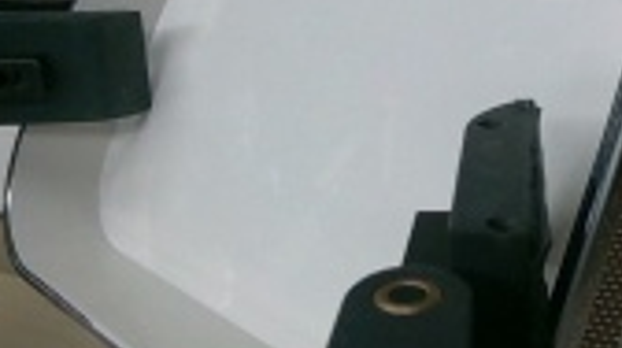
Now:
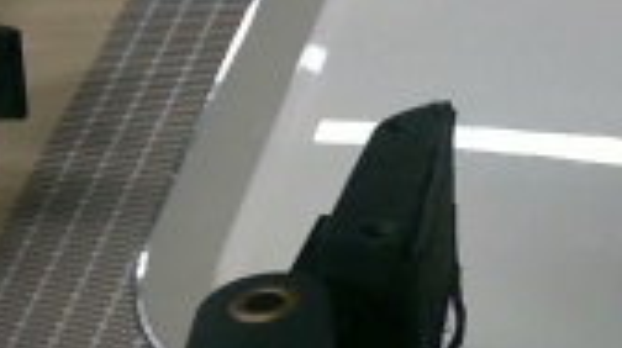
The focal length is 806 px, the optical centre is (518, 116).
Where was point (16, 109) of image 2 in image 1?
moved
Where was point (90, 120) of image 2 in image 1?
out of view
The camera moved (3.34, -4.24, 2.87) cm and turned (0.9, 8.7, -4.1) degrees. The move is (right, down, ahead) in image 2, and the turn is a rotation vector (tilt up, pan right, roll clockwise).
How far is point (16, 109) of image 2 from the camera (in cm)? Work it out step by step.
In image 1: it moved, so can't triangulate
Estimated depth ~ 19.8 cm
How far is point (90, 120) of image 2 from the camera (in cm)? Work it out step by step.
In image 1: out of view, so can't triangulate
Estimated depth ~ 23.4 cm
